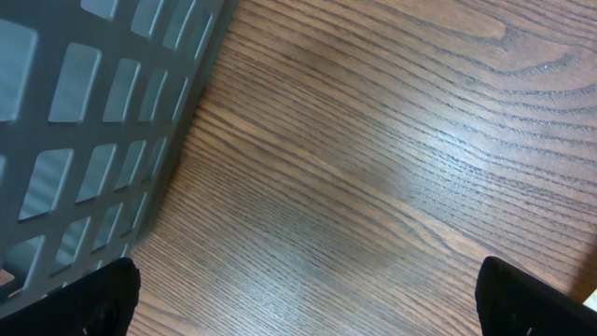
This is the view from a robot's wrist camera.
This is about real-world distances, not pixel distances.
- range pixel (x=354, y=212) to pixel (x=573, y=57): 6.3in
- pixel (x=442, y=119) behind pixel (x=96, y=197) (depth): 1.5in
- camera range to pixel (x=346, y=289): 8.5in
- pixel (x=435, y=166) camera distance: 7.8in
